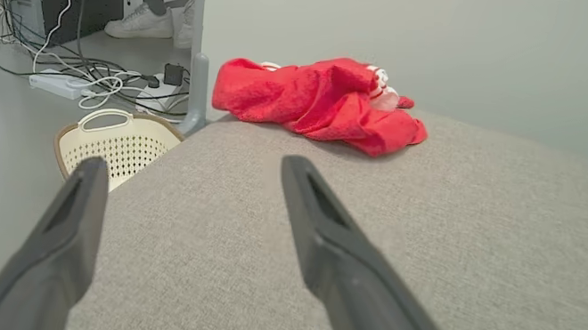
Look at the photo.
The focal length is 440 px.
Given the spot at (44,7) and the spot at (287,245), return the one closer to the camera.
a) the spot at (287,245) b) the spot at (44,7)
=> a
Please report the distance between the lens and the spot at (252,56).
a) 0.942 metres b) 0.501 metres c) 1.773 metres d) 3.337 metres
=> a
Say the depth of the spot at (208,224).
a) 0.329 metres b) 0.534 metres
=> a
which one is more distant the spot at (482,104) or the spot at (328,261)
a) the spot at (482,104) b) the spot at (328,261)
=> a
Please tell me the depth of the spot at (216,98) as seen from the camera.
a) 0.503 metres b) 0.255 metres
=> a
